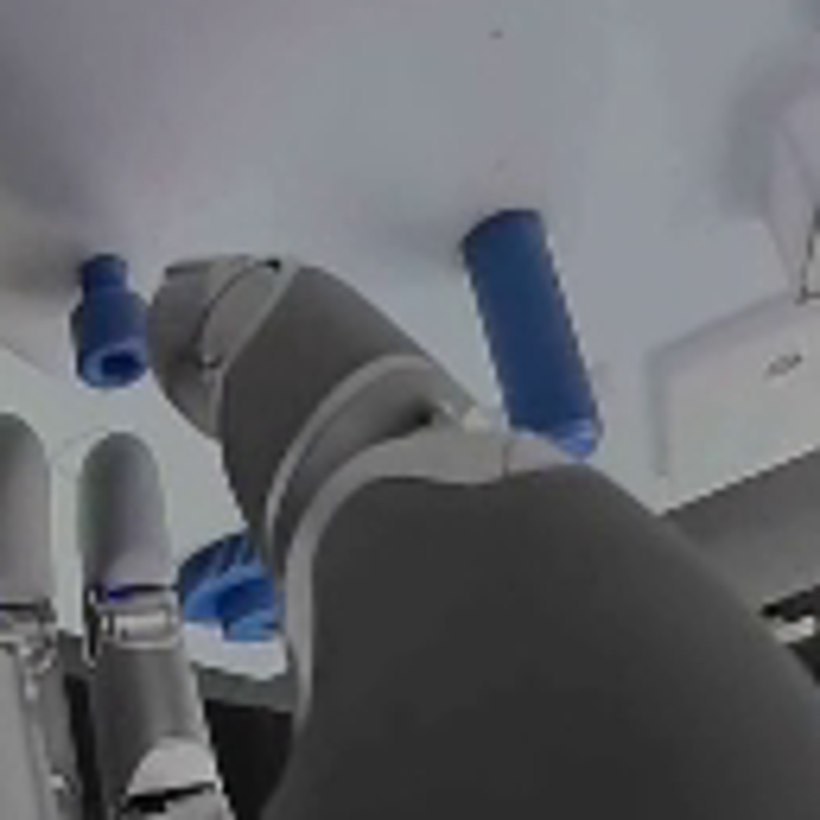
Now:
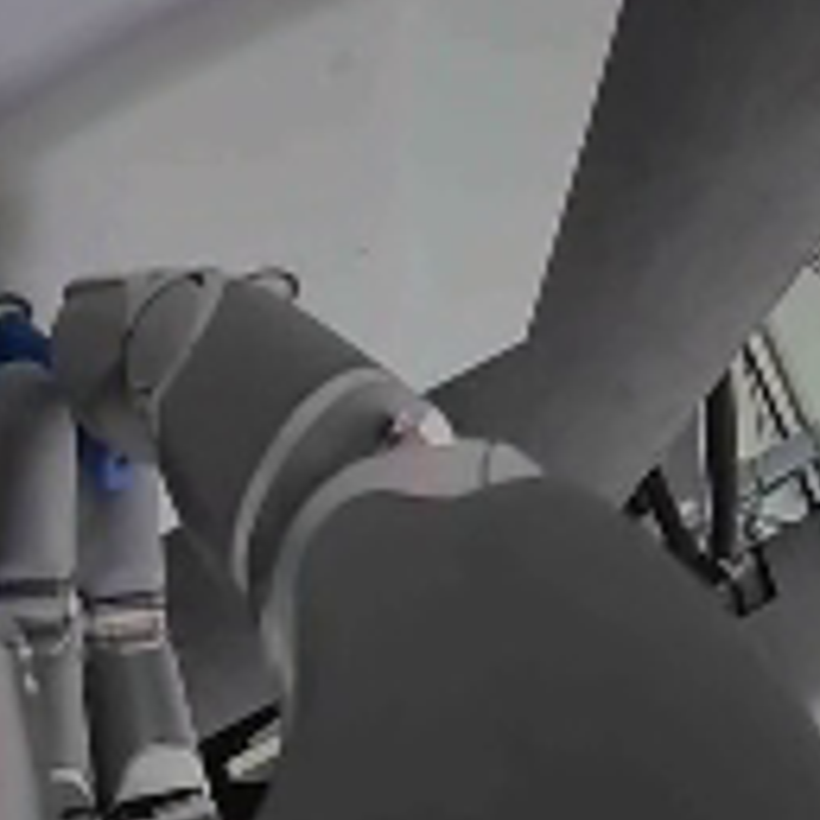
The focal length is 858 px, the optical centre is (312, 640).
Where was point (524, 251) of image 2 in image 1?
out of view
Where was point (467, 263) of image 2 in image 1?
out of view
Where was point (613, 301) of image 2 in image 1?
out of view
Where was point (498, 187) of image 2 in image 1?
out of view
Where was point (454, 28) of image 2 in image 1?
out of view
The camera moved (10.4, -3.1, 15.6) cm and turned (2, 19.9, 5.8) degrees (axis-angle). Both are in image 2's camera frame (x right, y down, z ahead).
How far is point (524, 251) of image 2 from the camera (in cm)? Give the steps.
Match in image 1: out of view, so can't triangulate
Depth by eye ≈ 21.7 cm
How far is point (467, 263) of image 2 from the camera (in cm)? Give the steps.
Match in image 1: out of view, so can't triangulate
Depth by eye ≈ 20.9 cm
